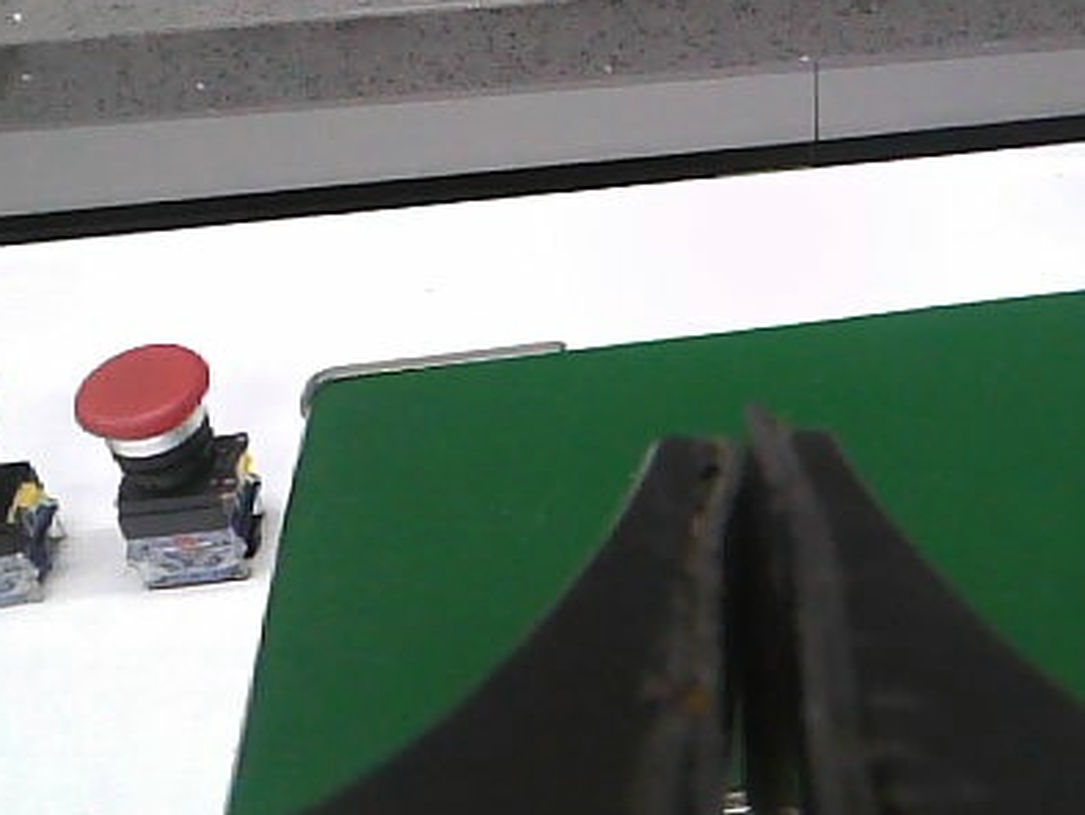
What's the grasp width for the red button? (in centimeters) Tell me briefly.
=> Somewhere near 3.7cm.
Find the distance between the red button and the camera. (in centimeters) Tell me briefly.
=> Around 40.5cm.
